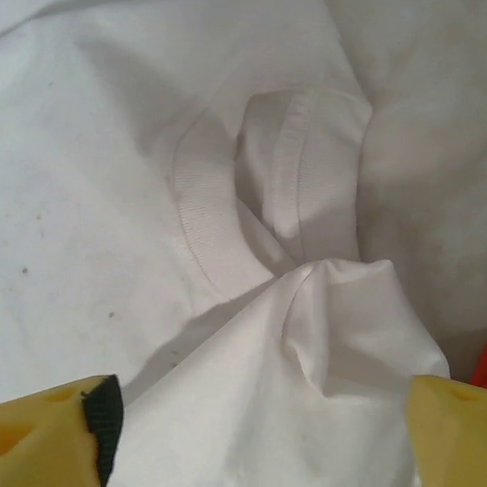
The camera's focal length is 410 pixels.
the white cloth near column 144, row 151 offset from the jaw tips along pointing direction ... 0.133 metres
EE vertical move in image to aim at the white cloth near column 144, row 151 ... up
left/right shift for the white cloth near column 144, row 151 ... 0.058 metres left
